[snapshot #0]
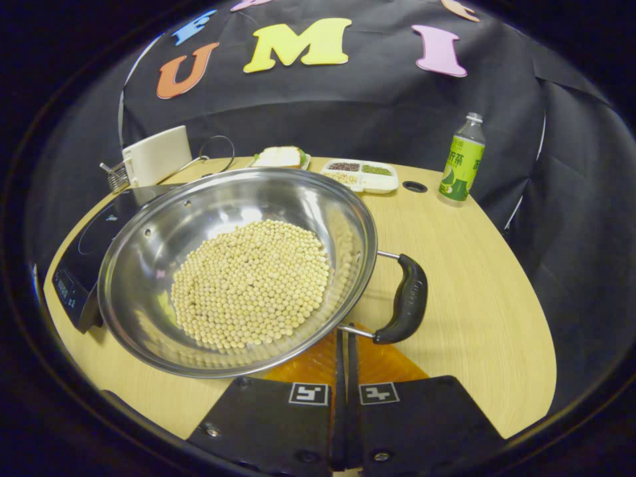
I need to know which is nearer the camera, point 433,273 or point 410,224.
point 433,273

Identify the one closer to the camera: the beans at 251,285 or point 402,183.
the beans at 251,285

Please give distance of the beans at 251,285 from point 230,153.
69.9 cm

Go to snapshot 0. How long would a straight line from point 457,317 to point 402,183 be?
34.9 cm

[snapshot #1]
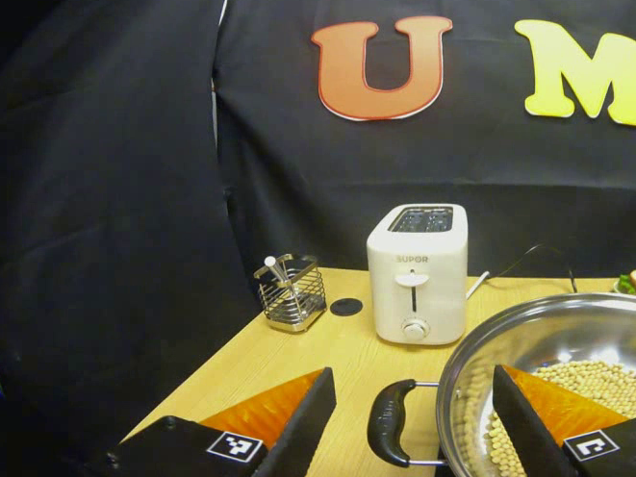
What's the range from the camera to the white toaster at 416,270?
31.8 cm

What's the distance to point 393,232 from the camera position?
35.7 cm

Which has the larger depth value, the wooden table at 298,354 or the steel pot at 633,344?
the wooden table

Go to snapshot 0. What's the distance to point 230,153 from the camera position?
69.2 cm

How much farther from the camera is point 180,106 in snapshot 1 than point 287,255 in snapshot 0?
39.0 cm

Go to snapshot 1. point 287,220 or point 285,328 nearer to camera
point 285,328

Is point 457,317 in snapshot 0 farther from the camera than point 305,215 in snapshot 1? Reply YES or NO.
NO

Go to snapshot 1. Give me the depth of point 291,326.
41.0 cm

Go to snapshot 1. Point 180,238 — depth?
65.5 cm

